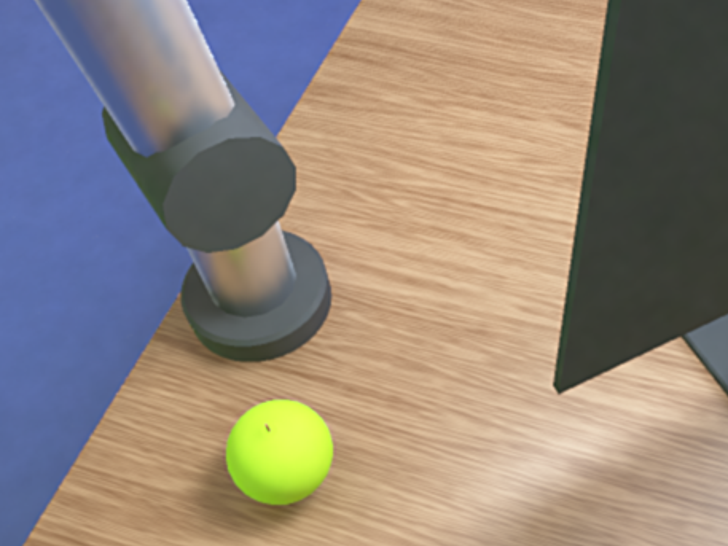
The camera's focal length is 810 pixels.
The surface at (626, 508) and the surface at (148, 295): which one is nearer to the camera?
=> The surface at (626, 508) is closest.
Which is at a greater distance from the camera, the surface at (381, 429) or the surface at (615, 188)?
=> The surface at (381, 429) is farther.
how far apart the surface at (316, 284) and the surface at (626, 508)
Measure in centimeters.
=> Approximately 32.6 cm.
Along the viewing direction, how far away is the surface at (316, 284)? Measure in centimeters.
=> Estimated at 72.6 cm.
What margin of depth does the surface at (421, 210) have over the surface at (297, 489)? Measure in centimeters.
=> My estimate is 21.1 cm.
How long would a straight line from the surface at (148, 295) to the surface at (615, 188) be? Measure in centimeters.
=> approx 144.7 cm
